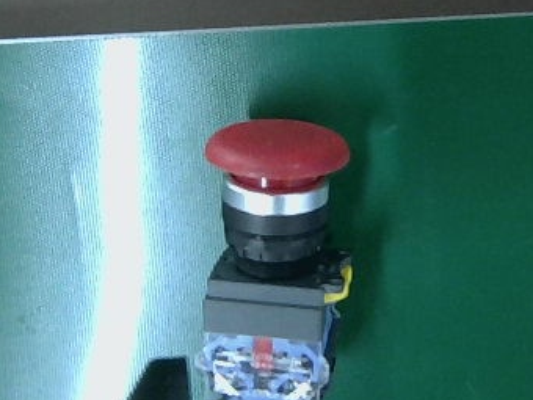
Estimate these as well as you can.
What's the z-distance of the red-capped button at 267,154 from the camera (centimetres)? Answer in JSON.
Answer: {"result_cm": 19.2}
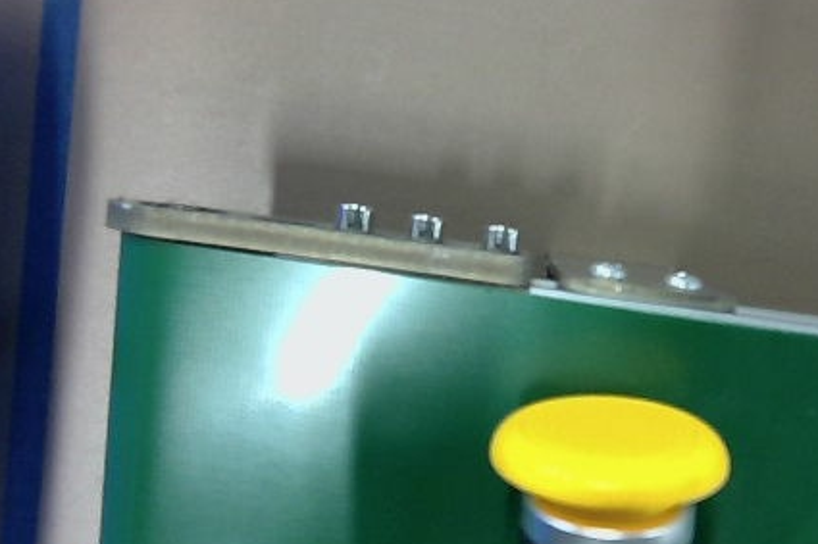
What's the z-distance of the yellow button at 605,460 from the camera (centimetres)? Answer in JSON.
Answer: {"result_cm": 16.4}
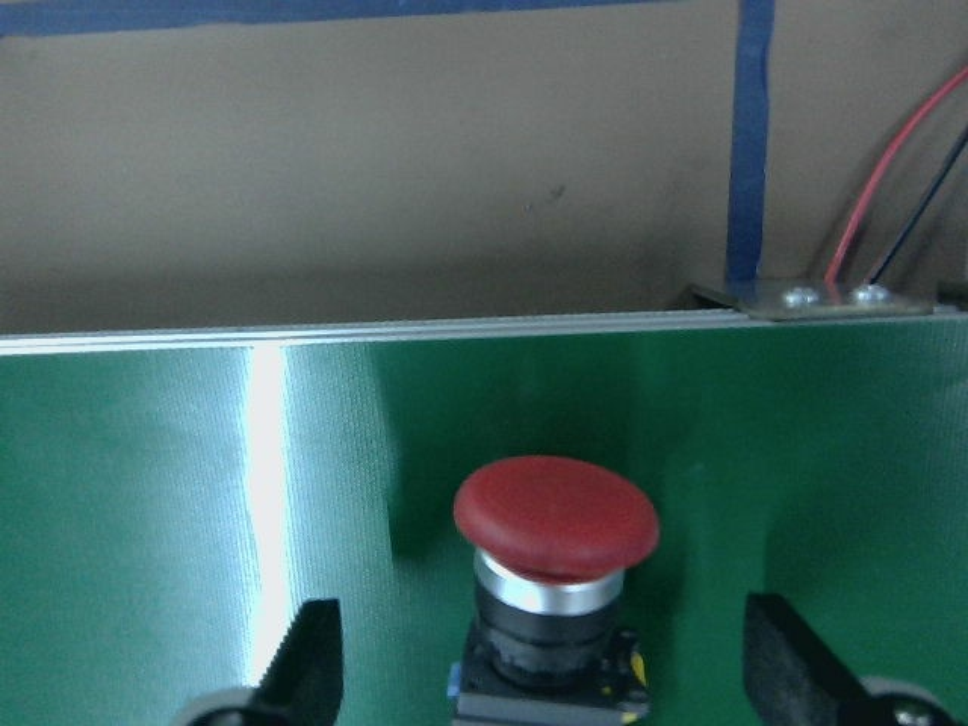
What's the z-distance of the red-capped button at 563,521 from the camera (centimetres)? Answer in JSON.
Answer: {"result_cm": 13.1}
